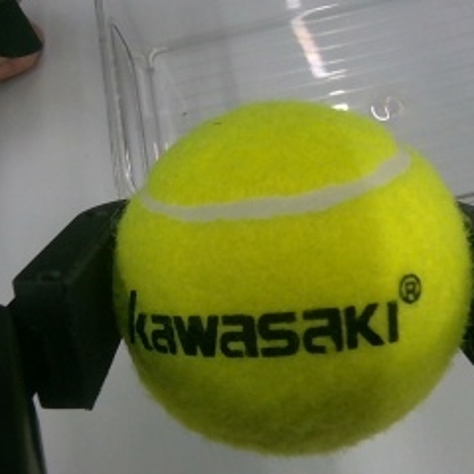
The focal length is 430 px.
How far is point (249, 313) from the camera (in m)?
0.065
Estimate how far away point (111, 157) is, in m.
0.249
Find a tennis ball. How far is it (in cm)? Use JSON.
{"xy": [293, 279], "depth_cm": 6.4}
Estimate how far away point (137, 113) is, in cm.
25.4
